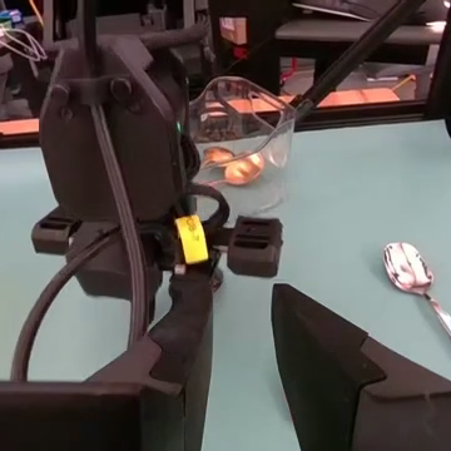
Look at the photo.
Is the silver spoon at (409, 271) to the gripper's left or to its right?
right
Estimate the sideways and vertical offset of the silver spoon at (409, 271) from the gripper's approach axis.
170 millimetres right, then 100 millimetres down
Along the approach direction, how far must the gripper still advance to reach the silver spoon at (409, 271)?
226 millimetres
